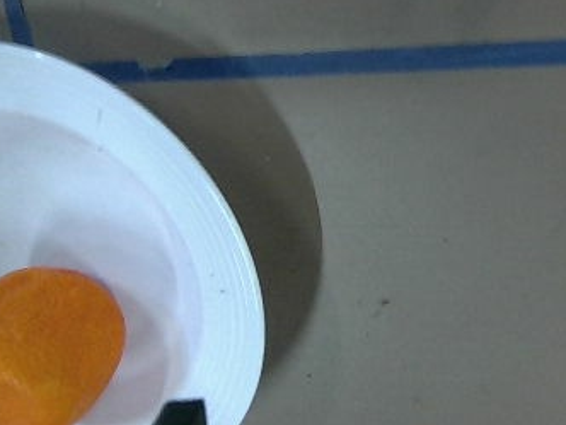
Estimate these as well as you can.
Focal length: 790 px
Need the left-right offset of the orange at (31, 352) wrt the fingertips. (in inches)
Close to 6.2 inches left.
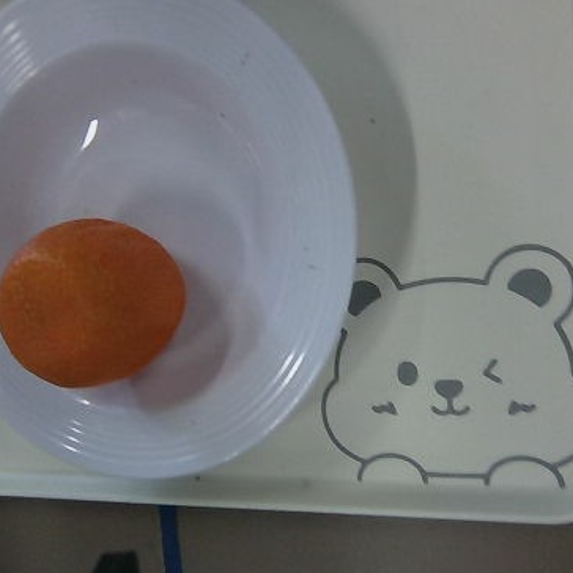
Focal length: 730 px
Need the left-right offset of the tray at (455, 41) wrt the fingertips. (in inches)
Close to 1.9 inches right.
